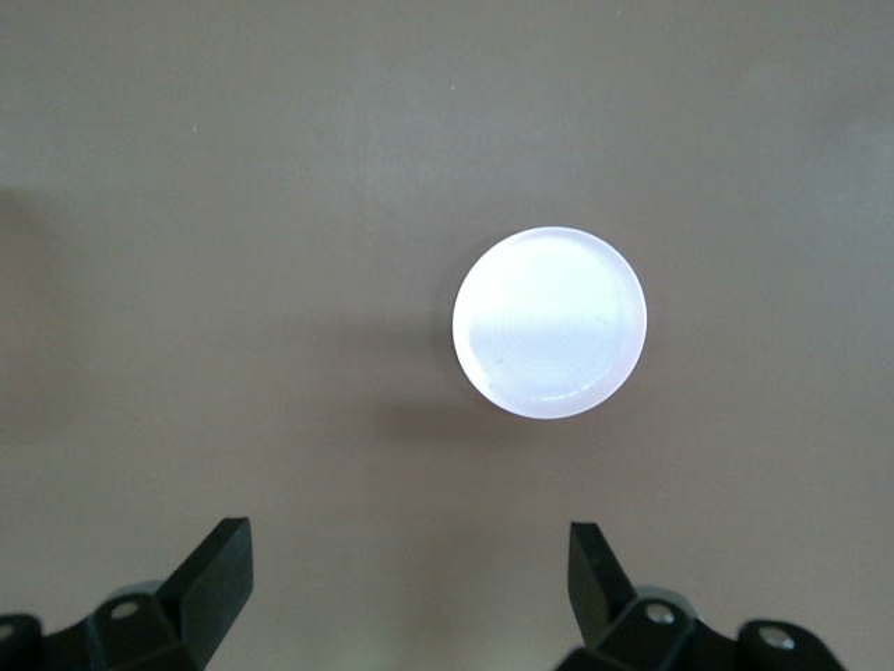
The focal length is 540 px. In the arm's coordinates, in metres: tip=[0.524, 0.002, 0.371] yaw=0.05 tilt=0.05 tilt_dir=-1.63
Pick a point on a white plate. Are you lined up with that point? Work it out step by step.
White plate: at (552, 323)
Going straight down, the gripper lands at: (438, 334)
Gap right in the picture ≈ 0.112 m
Gap up in the picture ≈ 0.010 m
Picture right, in the arm's axes = (cos(yaw), sin(yaw)) = (cos(0.05), sin(0.05)) = (0.999, 0.050)
Picture up, in the arm's axes = (-sin(yaw), cos(yaw)) = (-0.050, 0.999)
Move = gap right · picture right + gap up · picture up = 0.112 · (0.999, 0.050) + 0.010 · (-0.050, 0.999) = (0.111, 0.016) m
Target = tip + move = (0.524, 0.002) + (0.111, 0.016) = (0.635, 0.018) m
Distance to move = √(0.111² + 0.016²) = 0.112 m
Lined up (within 0.02 m)? 0.112 ≥ 0.02, so no
